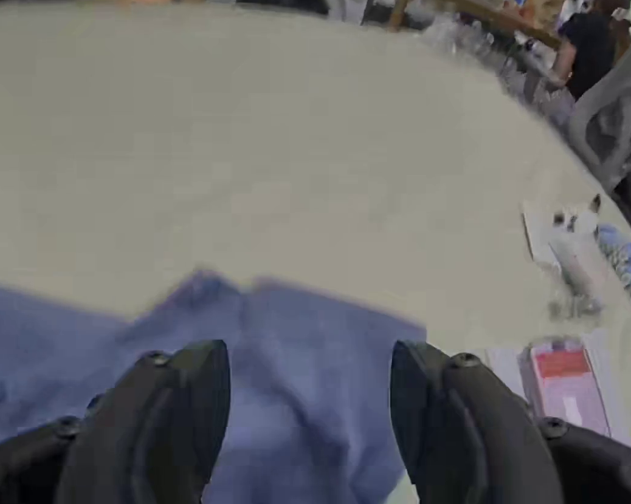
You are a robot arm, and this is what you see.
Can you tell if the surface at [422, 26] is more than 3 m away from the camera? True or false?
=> false
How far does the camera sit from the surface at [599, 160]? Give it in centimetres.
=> 88
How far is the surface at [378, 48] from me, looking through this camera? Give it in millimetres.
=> 686
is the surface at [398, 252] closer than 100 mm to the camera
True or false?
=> false
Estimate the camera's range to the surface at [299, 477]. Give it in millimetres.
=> 170
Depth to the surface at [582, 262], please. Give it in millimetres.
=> 308
